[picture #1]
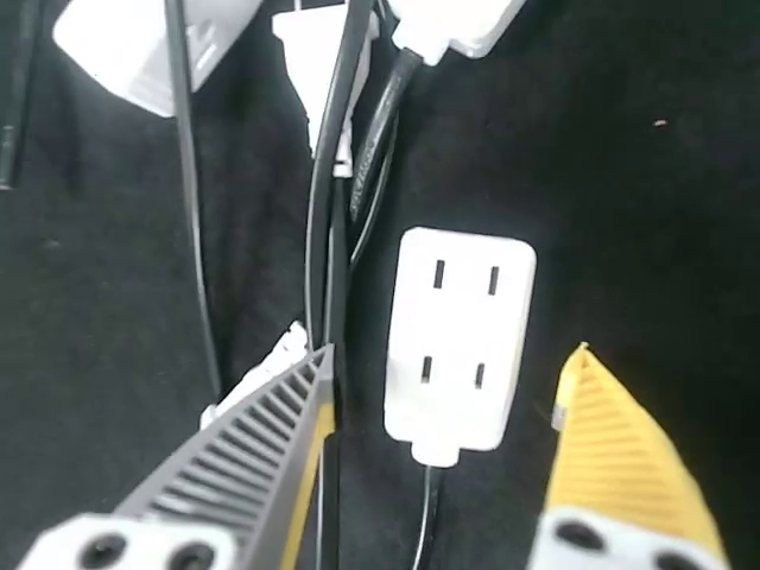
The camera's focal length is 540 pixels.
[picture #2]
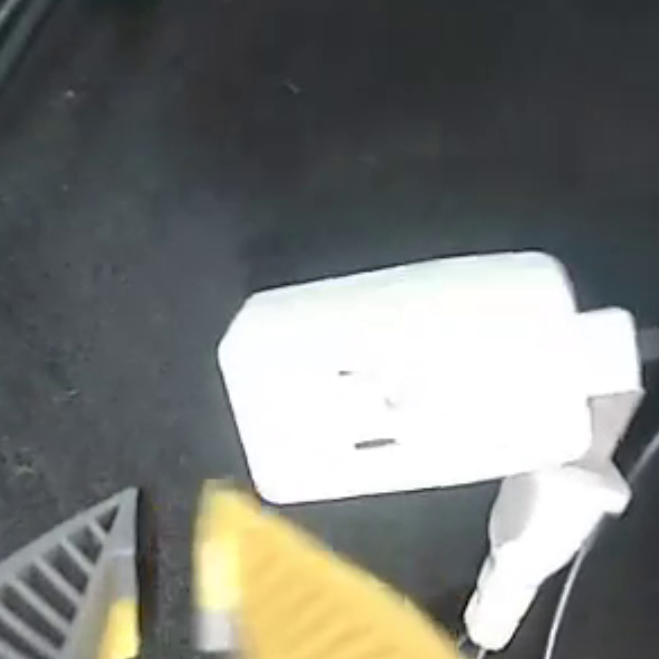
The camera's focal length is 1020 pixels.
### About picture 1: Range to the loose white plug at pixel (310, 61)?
approx. 13 cm

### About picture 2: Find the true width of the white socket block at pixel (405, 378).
approx. 3 cm

